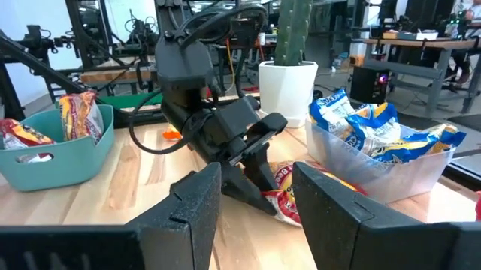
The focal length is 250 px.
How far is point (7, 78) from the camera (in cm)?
52.2
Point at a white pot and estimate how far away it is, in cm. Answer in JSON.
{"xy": [286, 82], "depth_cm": 52.2}
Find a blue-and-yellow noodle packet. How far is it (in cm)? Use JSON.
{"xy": [434, 141], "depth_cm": 27.0}
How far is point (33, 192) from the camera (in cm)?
37.7
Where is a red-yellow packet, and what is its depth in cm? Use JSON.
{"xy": [83, 121], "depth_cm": 45.5}
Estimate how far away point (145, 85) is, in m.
1.569
